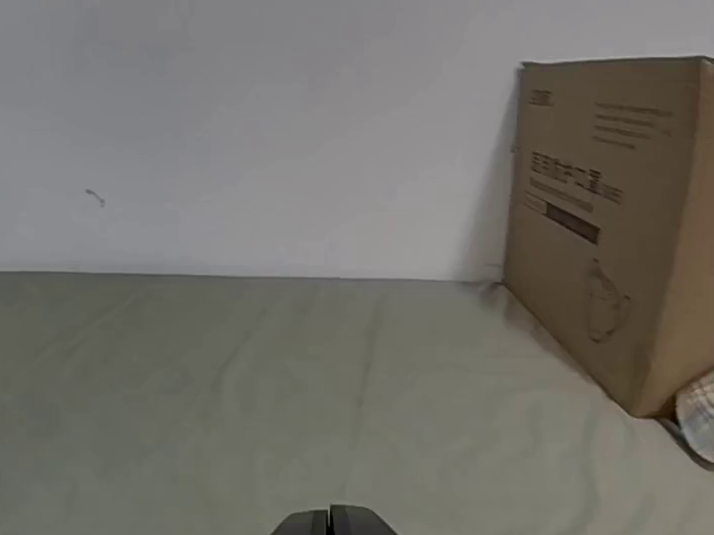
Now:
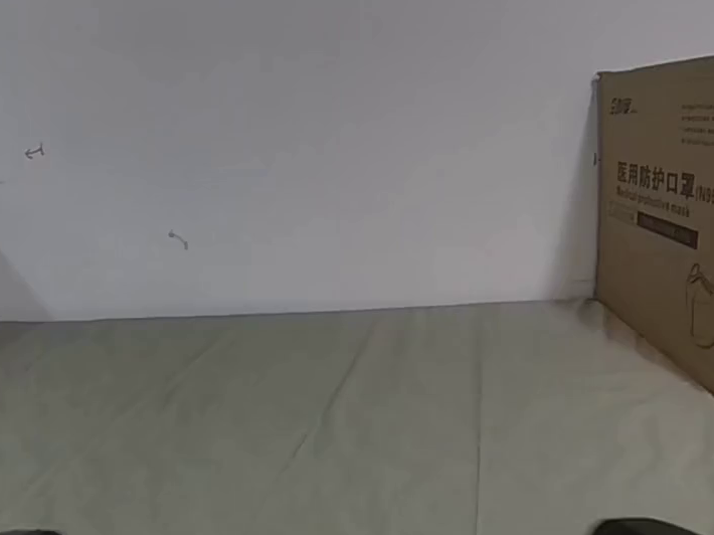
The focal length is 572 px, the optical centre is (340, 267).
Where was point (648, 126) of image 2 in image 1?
[563, 120]
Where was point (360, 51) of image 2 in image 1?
[288, 22]
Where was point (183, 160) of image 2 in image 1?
[105, 118]
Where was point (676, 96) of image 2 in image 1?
[593, 93]
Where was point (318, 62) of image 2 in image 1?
[245, 30]
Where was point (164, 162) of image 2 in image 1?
[86, 119]
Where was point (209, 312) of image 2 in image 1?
[122, 270]
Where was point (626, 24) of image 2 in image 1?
[558, 18]
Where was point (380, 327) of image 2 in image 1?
[285, 295]
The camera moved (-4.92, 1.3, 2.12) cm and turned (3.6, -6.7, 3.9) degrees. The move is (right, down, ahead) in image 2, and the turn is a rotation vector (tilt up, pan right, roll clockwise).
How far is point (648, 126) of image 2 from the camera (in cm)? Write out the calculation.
In image 1: (563, 120)
Lens distortion: too large to triangulate
Depth by eye ≈ 92.3 cm
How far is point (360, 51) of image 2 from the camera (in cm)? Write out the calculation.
In image 1: (288, 22)
Lens distortion: too large to triangulate
Depth by eye ≈ 111.1 cm
